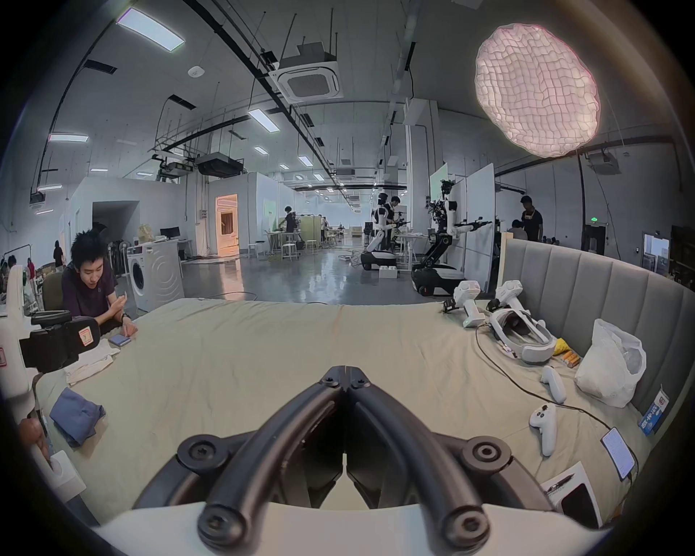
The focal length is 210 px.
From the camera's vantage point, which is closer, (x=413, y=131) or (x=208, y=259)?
(x=413, y=131)

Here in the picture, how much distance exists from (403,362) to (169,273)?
2801mm

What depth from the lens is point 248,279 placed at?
3617mm

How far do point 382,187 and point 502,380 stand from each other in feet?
23.276

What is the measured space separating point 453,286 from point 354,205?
5.150m

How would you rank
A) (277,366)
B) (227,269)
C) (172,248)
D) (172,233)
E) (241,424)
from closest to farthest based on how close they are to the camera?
(241,424), (277,366), (172,248), (227,269), (172,233)

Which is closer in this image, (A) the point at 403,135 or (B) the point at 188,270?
(B) the point at 188,270

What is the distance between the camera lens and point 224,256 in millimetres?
6165

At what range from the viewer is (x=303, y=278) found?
3.629 metres

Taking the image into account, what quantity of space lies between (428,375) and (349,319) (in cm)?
43.2

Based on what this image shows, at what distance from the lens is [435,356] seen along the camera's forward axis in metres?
0.569

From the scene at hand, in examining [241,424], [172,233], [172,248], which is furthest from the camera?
[172,233]

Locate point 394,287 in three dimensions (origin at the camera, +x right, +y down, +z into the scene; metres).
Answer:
(0.701, 0.133, 3.018)

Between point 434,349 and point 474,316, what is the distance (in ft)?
0.851

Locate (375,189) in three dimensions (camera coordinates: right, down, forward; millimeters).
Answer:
(951, -3073, 6691)

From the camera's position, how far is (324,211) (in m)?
6.856

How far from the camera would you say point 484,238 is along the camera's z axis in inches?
94.11

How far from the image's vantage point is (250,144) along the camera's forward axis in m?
5.684

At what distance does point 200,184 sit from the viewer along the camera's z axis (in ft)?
18.289

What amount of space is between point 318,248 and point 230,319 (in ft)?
20.393

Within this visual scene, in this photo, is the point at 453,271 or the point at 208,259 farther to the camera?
the point at 208,259

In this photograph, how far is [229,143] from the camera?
16.907ft

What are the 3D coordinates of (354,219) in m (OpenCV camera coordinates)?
(0.229, -2.009, 6.801)
